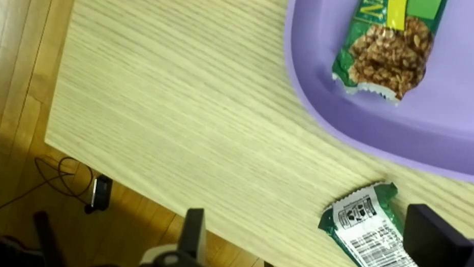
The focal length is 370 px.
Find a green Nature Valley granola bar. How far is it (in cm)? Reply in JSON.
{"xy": [380, 64], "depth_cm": 18.6}
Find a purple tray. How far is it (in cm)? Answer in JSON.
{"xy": [468, 130], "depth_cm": 20.8}
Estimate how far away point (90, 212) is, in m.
1.23
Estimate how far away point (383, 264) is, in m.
0.23
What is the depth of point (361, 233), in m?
0.23
